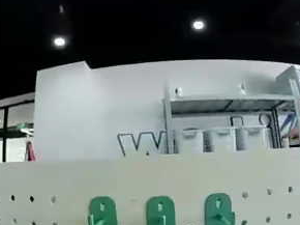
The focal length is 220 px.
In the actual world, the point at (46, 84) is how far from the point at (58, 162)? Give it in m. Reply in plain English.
The estimated distance from the point at (58, 162) to the point at (46, 84) is 2.834 meters.
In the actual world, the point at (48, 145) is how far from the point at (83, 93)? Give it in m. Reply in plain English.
The estimated distance from the point at (83, 93) to the point at (48, 145) is 0.792 meters.
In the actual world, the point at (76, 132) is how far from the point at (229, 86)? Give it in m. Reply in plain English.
The estimated distance from the point at (229, 86) to the point at (76, 132) is 2.048 meters.
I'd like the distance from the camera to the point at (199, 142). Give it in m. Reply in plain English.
Measured from the camera, the point at (199, 142) is 2.047 meters away.
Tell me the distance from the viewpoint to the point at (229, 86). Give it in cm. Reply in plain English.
Along the camera's viewing axis, the point at (229, 86) is 279.2 centimeters out.
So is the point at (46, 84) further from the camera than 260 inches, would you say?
no
